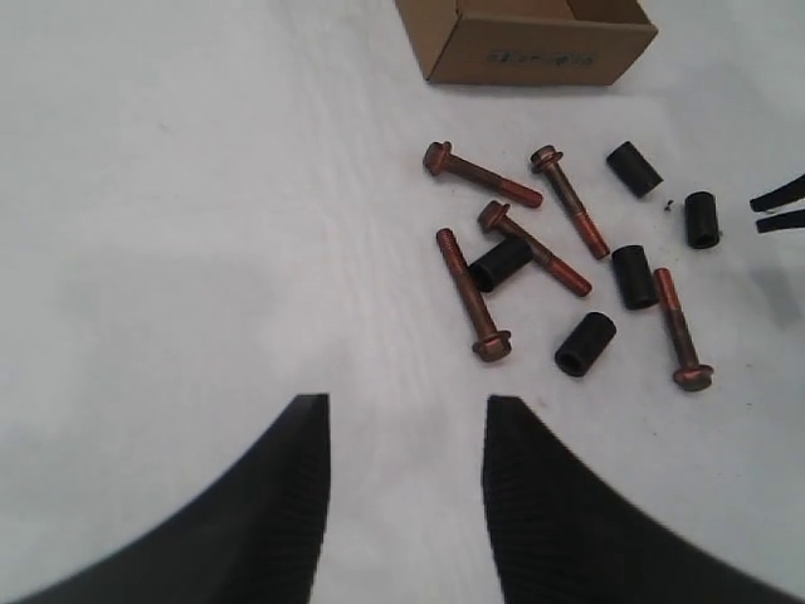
### Report the longest visible dimension of the sleeve. Measure in centimeters.
3.6 centimeters

